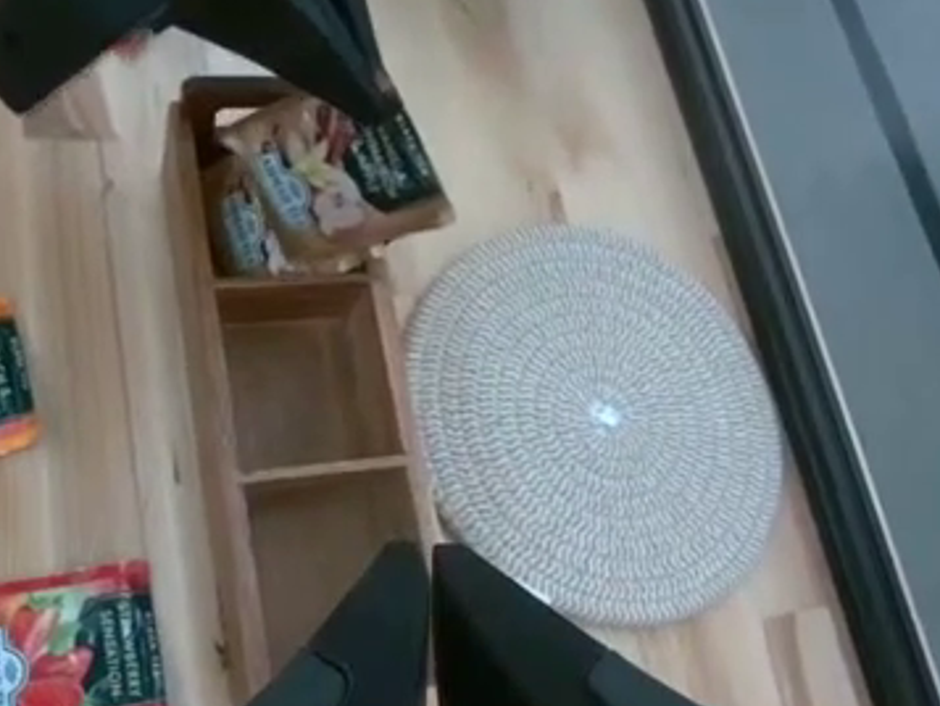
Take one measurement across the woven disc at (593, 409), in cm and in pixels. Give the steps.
Physical size: about 19.3 cm
Endpoints: (548, 228), (646, 622)
Size in the image = sqrt((646 - 548)^2 + (622 - 228)^2) = 406 px
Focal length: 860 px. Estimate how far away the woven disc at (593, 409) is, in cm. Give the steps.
Depth = focal length * physical size / size in the image = 860 * 19.3 / 406 = 40.9 cm
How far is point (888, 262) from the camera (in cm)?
170.0
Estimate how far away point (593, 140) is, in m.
0.461
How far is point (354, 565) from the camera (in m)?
0.346
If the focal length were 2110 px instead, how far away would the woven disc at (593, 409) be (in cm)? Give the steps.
Depth = focal length * physical size / size in the image = 2110 * 19.3 / 406 = 100.3 cm
